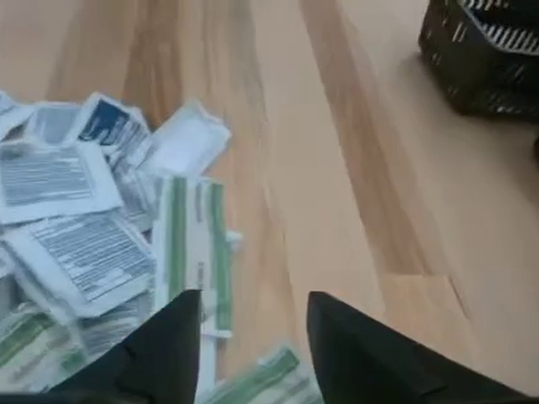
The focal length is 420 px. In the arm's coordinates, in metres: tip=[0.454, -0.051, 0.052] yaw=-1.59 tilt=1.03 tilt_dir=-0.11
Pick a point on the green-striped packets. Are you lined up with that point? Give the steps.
Green-striped packets: pixel (194, 253)
Spot straight below the gripper: (218, 386)
Error right in the picture ≈ -0.012 m
Error up in the picture ≈ 0.055 m
Picture right, in the arm's axes = (cos(yaw), sin(yaw)) = (cos(-1.59), sin(-1.59)) = (-0.019, -1.000)
Picture up, in the arm's axes = (-sin(yaw), cos(yaw)) = (1.000, -0.019)
Move = error right · picture right + error up · picture up = -0.012 · (-0.019, -1.000) + 0.055 · (1.000, -0.019) = (0.055, 0.011) m
Goal = tip + move = (0.454, -0.051) + (0.055, 0.011) = (0.509, -0.040) m
Distance to move = √(0.055² + 0.011²) = 0.056 m
Lined up (within 0.02 m)? 0.056 ≥ 0.02, so no
